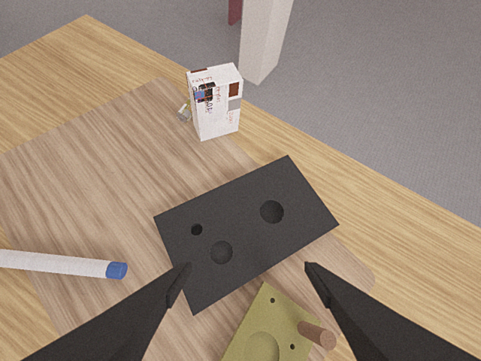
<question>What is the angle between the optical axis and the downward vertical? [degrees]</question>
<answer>Approximately 27°.</answer>
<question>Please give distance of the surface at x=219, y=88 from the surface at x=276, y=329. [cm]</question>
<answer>Approximately 24.5 cm.</answer>
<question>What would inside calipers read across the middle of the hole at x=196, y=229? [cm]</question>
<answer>Approximately 1.3 cm.</answer>
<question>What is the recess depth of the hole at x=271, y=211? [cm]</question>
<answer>Approximately 0.9 cm.</answer>
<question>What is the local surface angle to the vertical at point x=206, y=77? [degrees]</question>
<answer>Approximately 90°.</answer>
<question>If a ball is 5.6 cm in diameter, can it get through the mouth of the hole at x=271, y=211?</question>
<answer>Nope.</answer>
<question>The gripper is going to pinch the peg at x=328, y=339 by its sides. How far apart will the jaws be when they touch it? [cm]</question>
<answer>Approximately 1.2 cm.</answer>
